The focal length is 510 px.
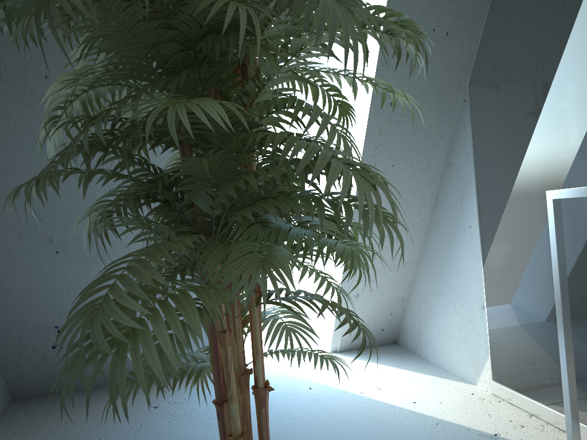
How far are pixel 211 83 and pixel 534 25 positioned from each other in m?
1.31

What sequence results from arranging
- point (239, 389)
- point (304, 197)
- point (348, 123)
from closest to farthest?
point (304, 197) → point (239, 389) → point (348, 123)

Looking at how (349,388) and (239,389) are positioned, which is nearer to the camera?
(239,389)

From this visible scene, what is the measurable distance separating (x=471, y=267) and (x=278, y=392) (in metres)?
1.10

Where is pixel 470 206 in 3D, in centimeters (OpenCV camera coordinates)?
(80, -6, 228)

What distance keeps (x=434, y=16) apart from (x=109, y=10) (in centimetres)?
152

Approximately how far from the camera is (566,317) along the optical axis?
1608mm

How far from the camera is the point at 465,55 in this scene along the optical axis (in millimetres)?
2148

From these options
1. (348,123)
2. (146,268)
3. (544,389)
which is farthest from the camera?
(544,389)

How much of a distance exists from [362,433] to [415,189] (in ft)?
3.86

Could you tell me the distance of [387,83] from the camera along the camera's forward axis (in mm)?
1241

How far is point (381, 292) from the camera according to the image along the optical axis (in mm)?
2908

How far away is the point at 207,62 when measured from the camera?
41.8 inches

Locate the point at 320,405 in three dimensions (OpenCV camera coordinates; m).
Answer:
(0.12, 0.83, 2.27)

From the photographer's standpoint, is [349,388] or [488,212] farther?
[349,388]

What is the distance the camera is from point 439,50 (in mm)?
2108

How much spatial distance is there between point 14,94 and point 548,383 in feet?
7.26

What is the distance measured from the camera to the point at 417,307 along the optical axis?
288 cm

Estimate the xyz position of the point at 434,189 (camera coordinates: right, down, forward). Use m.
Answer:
(0.71, -0.15, 2.55)

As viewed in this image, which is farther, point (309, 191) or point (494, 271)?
point (494, 271)

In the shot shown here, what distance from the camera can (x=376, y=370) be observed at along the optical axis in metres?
2.71

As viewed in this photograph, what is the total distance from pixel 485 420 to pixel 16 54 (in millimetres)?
2174

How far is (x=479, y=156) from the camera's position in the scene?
7.17 feet
